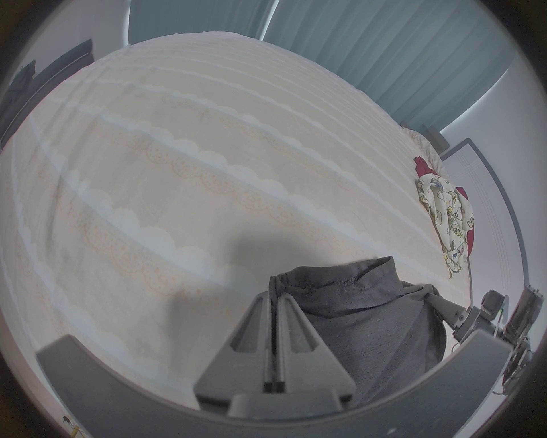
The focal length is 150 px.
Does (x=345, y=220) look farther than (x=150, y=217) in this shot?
Yes

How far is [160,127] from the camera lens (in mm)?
108

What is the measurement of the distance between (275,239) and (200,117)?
0.482 feet

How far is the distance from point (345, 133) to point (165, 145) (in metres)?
0.274

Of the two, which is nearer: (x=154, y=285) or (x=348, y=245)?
(x=154, y=285)

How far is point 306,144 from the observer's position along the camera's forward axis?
16.8cm

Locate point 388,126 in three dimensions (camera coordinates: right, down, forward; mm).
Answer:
(510, -412, 480)

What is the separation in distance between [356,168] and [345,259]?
14.1 centimetres

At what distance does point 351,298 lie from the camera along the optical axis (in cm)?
11.3

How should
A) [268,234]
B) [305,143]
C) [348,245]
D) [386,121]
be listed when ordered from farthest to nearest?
1. [386,121]
2. [305,143]
3. [348,245]
4. [268,234]

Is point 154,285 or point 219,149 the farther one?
point 219,149

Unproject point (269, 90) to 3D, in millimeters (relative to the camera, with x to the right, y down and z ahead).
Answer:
(-5, -219, 203)

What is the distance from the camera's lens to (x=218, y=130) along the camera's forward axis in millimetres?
130

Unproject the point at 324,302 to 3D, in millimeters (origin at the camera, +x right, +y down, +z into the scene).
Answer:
(41, 66, 104)

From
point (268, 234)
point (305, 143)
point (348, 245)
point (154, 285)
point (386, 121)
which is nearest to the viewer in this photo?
point (154, 285)

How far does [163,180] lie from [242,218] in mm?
68

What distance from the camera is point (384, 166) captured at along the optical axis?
243 millimetres

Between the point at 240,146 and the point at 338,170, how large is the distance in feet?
0.389

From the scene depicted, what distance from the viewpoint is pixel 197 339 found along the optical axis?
0.066m

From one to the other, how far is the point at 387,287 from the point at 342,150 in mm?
191

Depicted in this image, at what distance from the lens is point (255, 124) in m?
0.151

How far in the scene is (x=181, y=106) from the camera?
0.415 ft

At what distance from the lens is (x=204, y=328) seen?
7.0cm
